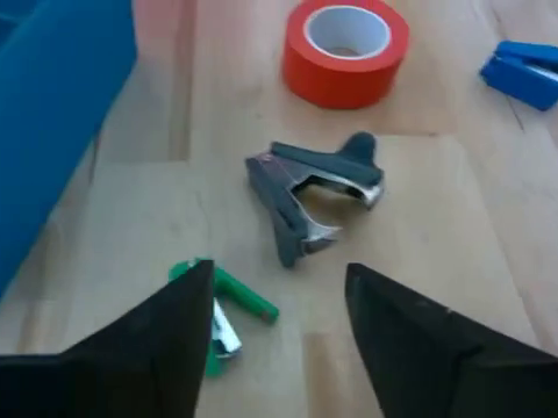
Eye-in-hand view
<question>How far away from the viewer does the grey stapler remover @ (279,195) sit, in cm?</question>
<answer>14.8</answer>
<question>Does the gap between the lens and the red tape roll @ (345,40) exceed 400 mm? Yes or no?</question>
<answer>no</answer>
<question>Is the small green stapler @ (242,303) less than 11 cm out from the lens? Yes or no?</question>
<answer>no</answer>
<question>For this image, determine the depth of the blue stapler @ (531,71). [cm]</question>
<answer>19.8</answer>
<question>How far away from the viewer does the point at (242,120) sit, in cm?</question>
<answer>18.8</answer>
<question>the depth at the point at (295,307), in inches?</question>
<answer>5.7</answer>
